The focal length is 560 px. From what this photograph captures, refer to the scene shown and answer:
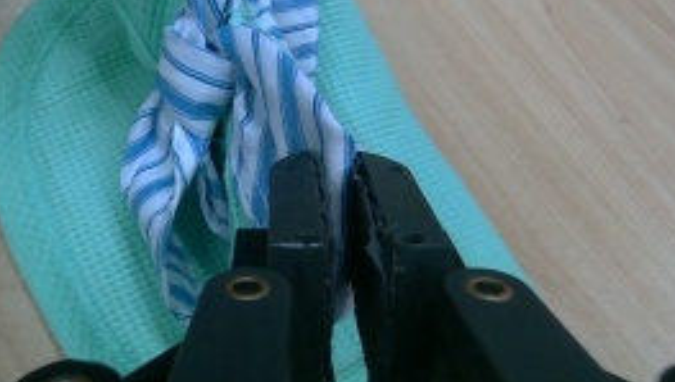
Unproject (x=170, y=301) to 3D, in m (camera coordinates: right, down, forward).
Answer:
(-0.036, 0.024, 0.119)

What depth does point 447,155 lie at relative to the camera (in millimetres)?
194

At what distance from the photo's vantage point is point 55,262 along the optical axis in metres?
0.141

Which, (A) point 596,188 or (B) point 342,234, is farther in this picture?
(A) point 596,188

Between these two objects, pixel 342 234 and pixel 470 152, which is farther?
pixel 470 152

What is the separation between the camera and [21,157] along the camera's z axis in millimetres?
149

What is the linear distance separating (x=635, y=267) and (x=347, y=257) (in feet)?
0.472

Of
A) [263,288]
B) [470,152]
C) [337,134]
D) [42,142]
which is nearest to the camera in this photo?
[263,288]

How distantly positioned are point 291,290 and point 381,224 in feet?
0.061

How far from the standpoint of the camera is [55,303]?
0.450 ft

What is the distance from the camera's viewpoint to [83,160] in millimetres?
153

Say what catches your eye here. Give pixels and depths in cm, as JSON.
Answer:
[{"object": "green cloth", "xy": [62, 152], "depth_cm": 15.3}]

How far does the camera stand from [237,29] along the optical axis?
0.099 metres

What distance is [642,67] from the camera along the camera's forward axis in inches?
9.42

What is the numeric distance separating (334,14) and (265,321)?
0.400 ft

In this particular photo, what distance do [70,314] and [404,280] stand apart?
100 millimetres

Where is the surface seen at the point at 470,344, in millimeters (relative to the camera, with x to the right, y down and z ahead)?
(15, 17, 64)

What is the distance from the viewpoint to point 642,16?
0.830 feet
